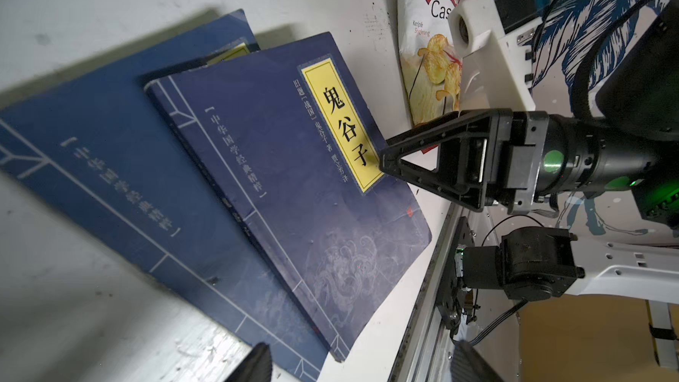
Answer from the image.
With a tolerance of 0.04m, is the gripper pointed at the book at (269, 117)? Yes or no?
no
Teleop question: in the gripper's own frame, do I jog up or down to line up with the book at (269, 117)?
up
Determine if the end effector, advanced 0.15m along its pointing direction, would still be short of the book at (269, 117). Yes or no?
no
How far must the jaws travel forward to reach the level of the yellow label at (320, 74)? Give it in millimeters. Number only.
141
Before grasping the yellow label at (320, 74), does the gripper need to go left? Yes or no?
yes
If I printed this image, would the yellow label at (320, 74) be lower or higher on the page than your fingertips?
higher
